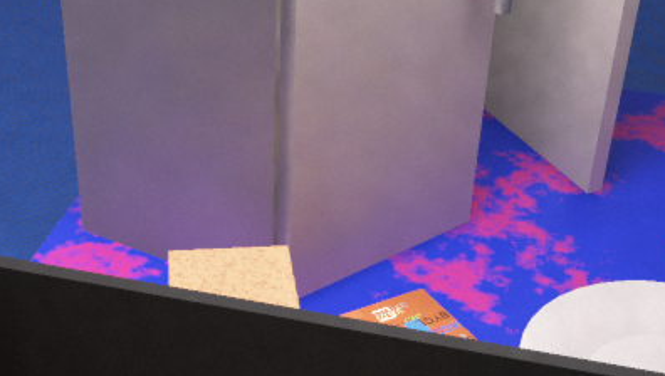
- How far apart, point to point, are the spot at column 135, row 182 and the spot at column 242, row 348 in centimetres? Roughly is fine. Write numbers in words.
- thirty-two centimetres
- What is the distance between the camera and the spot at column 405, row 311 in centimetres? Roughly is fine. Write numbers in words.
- seventy-two centimetres
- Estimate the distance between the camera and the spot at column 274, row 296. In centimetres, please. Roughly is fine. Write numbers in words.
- sixty-four centimetres
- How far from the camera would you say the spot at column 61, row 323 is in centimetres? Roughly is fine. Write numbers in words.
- fifty-one centimetres
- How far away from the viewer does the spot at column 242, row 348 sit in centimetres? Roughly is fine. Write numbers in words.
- forty-nine centimetres
